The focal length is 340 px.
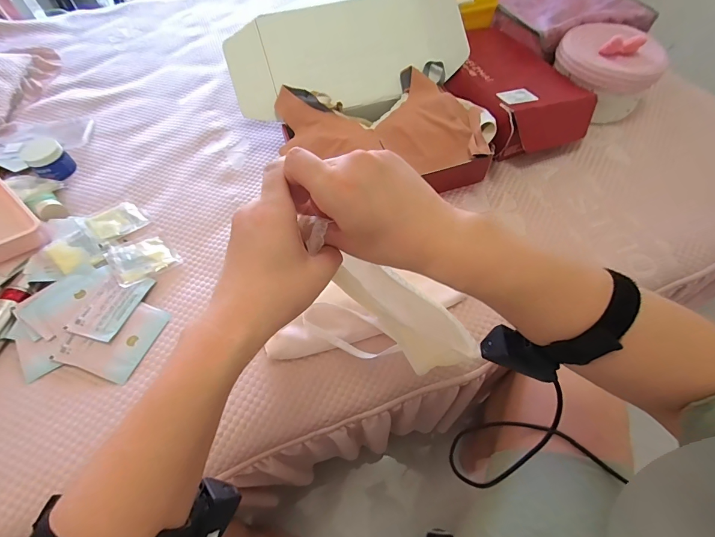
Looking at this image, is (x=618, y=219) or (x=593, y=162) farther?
(x=593, y=162)

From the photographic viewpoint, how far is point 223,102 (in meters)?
0.845

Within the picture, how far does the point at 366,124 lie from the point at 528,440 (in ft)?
1.905

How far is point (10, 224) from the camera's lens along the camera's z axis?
0.617 metres

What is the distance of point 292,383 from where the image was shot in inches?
18.81

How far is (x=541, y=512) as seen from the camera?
40.9 cm

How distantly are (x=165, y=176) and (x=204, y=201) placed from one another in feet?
0.403

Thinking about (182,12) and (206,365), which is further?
(182,12)

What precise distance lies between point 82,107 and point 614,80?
1.218 meters

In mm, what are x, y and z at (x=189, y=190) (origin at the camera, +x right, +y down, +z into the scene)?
(-337, -155, 693)

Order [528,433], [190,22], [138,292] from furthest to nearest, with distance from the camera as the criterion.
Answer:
1. [190,22]
2. [138,292]
3. [528,433]

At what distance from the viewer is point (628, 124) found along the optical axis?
756 millimetres

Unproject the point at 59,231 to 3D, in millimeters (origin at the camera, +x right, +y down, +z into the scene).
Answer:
(-534, -67, 618)

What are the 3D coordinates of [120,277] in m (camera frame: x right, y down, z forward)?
(-0.387, 0.015, 0.563)

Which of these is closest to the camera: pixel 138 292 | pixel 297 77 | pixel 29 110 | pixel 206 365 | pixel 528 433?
pixel 206 365

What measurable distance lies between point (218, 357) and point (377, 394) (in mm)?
311

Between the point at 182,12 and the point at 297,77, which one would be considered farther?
the point at 182,12

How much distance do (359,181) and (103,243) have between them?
0.580 meters

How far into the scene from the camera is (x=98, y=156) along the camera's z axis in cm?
76.5

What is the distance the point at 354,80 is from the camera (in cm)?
70.7

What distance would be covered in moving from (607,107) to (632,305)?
67.5 centimetres

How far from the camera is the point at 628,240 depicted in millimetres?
568

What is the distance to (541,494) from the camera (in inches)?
16.30
